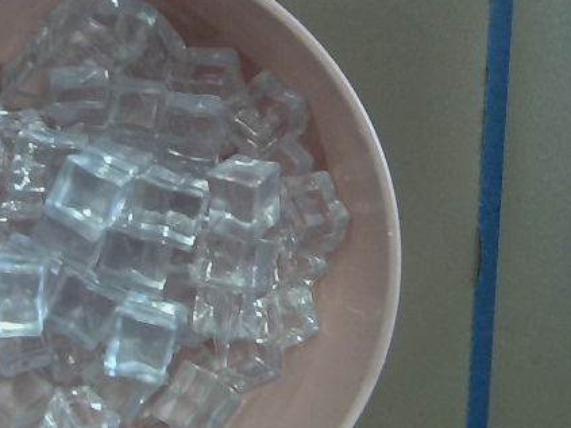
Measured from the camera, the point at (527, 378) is 0.31 m away.
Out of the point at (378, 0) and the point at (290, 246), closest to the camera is the point at (290, 246).
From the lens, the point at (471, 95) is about 0.29 m away.
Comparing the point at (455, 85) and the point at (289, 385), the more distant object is the point at (455, 85).
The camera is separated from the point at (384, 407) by 0.31 m.
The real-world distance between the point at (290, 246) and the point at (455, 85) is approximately 0.11 m.
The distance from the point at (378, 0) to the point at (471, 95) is 0.06 m.
